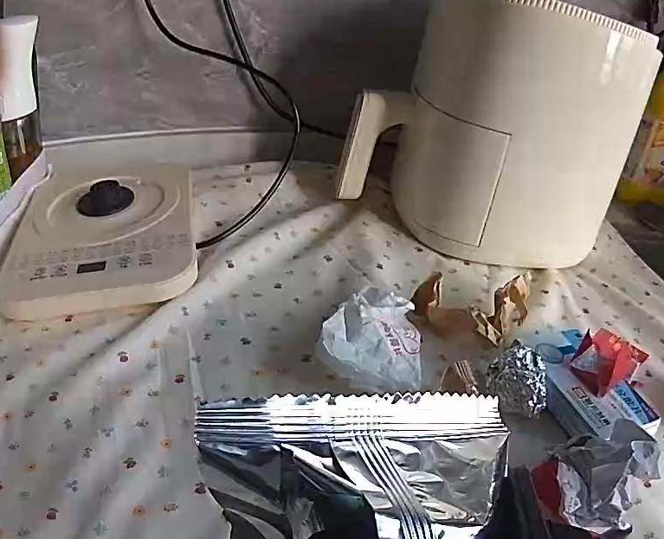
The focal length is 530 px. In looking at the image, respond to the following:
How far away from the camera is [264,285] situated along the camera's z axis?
435 millimetres

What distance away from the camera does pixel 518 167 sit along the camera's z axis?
426 millimetres

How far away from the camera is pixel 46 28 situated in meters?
0.481

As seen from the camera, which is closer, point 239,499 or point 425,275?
point 239,499

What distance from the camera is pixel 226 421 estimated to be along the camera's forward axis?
4.22 inches

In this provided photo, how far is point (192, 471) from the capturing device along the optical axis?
277 millimetres

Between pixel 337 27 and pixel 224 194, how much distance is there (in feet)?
0.742

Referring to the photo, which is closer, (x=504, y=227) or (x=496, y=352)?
(x=496, y=352)

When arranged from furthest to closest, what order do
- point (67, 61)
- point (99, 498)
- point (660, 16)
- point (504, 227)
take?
point (660, 16)
point (67, 61)
point (504, 227)
point (99, 498)

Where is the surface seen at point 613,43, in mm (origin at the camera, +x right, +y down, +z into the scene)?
(215, -195, 364)

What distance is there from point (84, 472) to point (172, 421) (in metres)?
0.065

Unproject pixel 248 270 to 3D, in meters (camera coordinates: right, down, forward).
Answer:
(-0.070, 0.000, 0.443)

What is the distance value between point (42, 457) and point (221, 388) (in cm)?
12.6

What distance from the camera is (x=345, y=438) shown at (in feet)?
0.343

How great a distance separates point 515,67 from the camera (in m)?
0.385

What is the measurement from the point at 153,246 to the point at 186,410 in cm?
15.8

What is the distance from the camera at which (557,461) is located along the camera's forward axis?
246 mm

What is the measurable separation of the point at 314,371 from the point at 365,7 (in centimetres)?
42.2

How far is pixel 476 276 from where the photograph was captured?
46.9cm

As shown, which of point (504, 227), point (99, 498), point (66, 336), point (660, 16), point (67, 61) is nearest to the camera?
point (99, 498)

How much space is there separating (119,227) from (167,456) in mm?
231

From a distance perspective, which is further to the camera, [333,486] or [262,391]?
[262,391]

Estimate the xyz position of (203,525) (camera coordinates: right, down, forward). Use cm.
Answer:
(-7.2, 12.8, 24.9)
